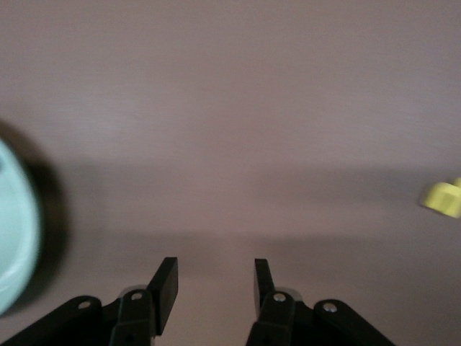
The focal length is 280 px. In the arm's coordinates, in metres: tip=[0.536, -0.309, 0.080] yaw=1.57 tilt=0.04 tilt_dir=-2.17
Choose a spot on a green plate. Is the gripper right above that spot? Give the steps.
Green plate: at (21, 270)
Spot straight below the gripper: (224, 238)
Offset right in the picture: about -0.171 m
Offset up in the picture: about -0.018 m
Picture right, in the arm's axes = (cos(yaw), sin(yaw)) = (cos(1.57), sin(1.57)) = (0.001, 1.000)
Picture up, in the arm's axes = (-sin(yaw), cos(yaw)) = (-1.000, 0.001)
Move = offset right * picture right + offset up * picture up = -0.171 * (0.001, 1.000) + (-0.018) * (-1.000, 0.001) = (0.018, -0.171) m
Target = tip + move = (0.536, -0.309) + (0.018, -0.171) = (0.554, -0.480) m
Distance to move = sqrt(0.018^2 + (-0.171)^2) = 0.172 m
Lined up (within 0.02 m)? 0.172 >= 0.02, so no
